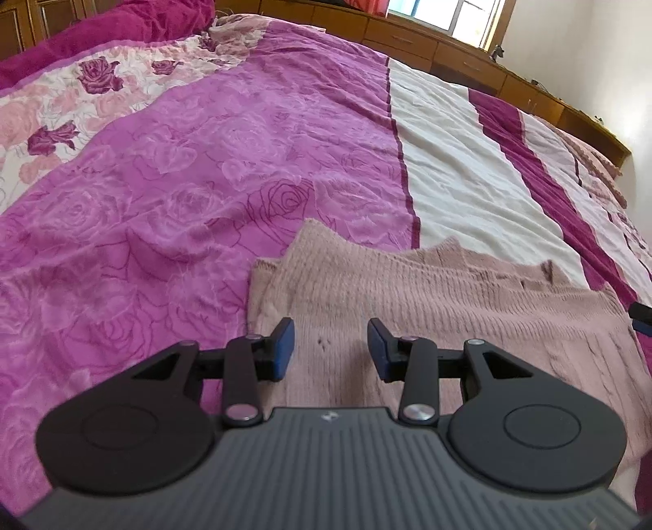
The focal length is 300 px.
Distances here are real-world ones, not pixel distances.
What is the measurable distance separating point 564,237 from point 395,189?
311 mm

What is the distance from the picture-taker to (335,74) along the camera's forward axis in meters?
0.65

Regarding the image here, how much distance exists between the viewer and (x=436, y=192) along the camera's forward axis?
0.38 metres

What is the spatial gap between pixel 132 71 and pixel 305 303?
670 millimetres

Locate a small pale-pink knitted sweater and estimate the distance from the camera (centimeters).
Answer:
(448, 302), 22.5 centimeters

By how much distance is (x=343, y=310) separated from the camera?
19.2cm

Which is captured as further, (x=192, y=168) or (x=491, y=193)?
(x=491, y=193)

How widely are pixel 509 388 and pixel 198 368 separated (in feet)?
0.29

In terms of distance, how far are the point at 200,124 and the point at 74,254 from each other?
0.856ft

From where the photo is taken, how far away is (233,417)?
57 mm

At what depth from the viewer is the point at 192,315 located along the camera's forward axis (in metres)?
0.17

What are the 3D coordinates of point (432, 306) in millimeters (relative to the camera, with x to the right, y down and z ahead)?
(77, 42, 217)

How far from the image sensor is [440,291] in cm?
23.6

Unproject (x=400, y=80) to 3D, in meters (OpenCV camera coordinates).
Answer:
(0.196, -0.476, 0.742)

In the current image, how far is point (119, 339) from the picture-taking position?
0.14m

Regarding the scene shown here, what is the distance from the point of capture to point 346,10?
1639 mm

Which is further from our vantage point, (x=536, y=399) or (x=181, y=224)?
(x=181, y=224)

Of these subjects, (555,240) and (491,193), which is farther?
(491,193)
